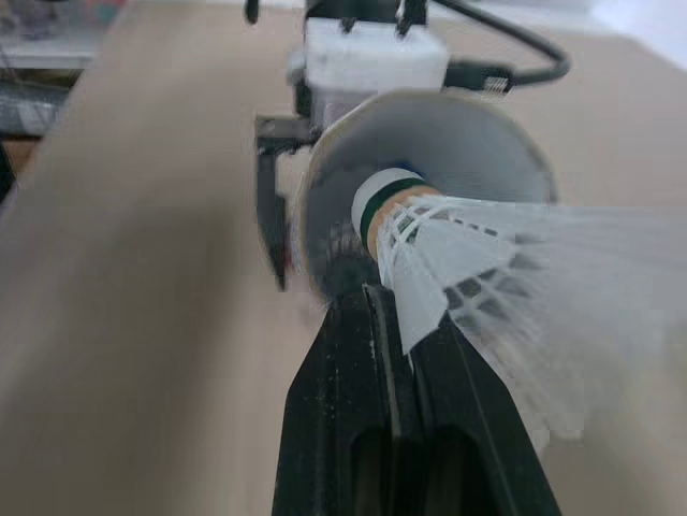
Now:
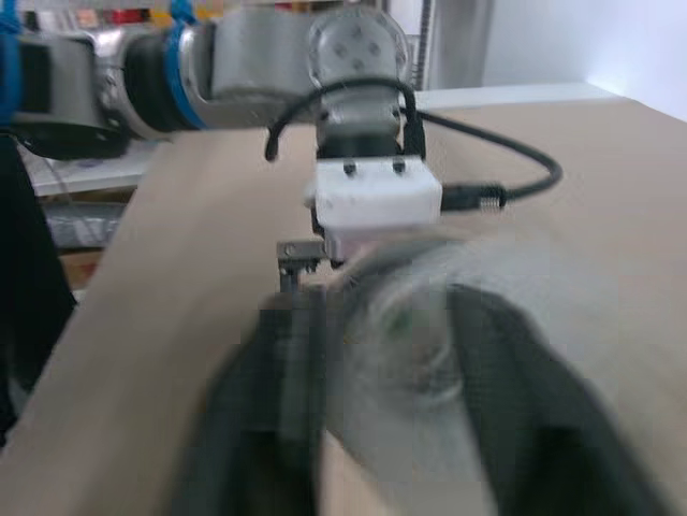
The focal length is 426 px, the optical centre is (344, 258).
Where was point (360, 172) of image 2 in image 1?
[357, 31]
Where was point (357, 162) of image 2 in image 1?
[355, 22]
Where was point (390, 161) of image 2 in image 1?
[390, 26]
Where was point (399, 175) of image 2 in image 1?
[401, 38]
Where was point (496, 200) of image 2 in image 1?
[503, 82]
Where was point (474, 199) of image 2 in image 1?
[479, 79]
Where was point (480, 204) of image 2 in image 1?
[484, 86]
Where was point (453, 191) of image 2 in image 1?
[458, 67]
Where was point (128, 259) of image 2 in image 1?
[77, 139]
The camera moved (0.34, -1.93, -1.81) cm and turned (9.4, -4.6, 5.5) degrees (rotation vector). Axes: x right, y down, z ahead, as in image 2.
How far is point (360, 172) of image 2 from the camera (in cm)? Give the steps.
Same point in image 1: (357, 31)
Lens distortion: small
With the camera's turn undone = (357, 31) rotated by (-9.4, 4.6, -5.5) degrees = (372, 112)
Parallax in y = 112 - 172 = -60 px
Pixels from centre = 112 - 258 = -146 px
Depth = (focal length * move down - pixels from centre * move ahead) / parallax = (426 * (-1.93) - (-146) * (-1.81)) / (-60) = (-822.18 - 264.26) / (-60) = -1086.44 / (-60) = 18.1 cm
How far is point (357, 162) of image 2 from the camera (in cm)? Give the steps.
Same point in image 1: (355, 22)
Lens distortion: small
With the camera's turn undone = (355, 22) rotated by (-9.4, 4.6, -5.5) degrees = (369, 104)
Parallax in y = 104 - 162 = -58 px
Pixels from centre = 104 - 258 = -154 px
Depth = (focal length * move down - pixels from centre * move ahead) / parallax = (426 * (-1.93) - (-154) * (-1.81)) / (-58) = (-822.18 - 278.74) / (-58) = -1100.92 / (-58) = 19.0 cm
